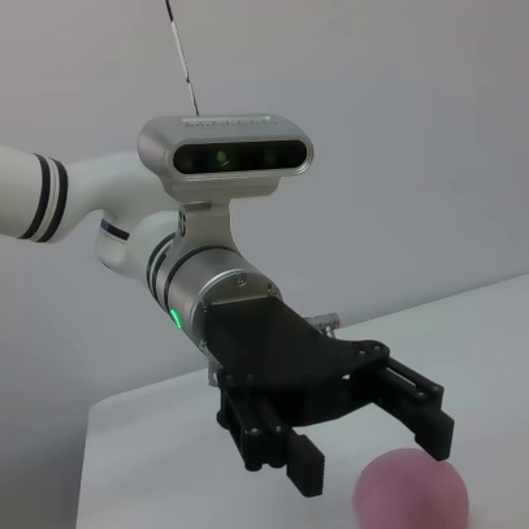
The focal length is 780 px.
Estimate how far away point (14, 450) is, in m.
0.871
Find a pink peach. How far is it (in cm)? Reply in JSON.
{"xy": [413, 504], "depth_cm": 44.8}
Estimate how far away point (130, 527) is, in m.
0.563
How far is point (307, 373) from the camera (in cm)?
38.1
